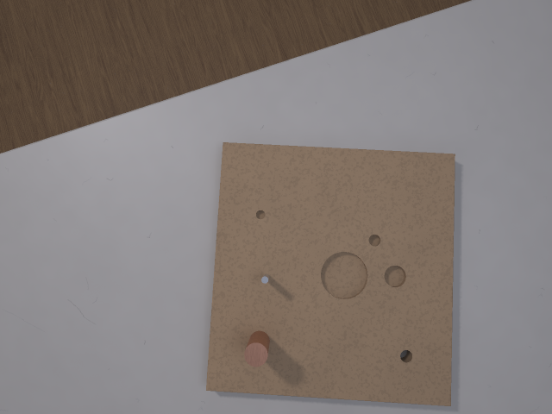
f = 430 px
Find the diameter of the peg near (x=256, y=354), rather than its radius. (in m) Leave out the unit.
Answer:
0.017
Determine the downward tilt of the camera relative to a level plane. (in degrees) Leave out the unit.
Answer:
85
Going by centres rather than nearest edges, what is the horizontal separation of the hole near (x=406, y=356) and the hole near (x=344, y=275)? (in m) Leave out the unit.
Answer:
0.084
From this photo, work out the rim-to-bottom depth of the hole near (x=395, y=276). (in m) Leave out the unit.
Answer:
0.007
